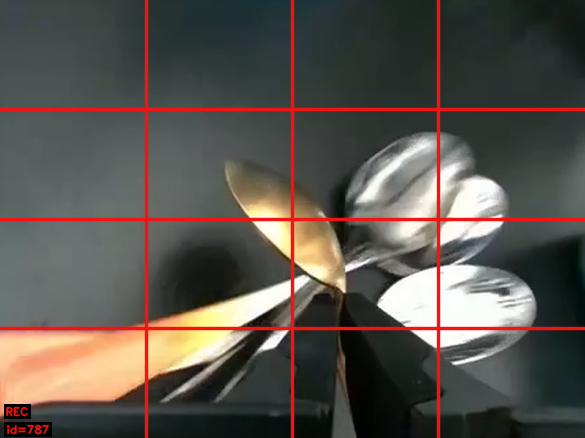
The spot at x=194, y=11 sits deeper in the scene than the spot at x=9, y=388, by 71 mm.
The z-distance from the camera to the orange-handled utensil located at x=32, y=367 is 97 mm.
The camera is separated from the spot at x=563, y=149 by 258 mm.
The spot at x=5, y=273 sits 103 mm from the camera.
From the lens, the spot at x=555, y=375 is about 182 mm away.
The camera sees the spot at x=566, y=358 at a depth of 190 mm.
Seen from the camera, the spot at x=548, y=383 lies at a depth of 178 mm.
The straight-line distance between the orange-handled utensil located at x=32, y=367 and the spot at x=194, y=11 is 130 mm.
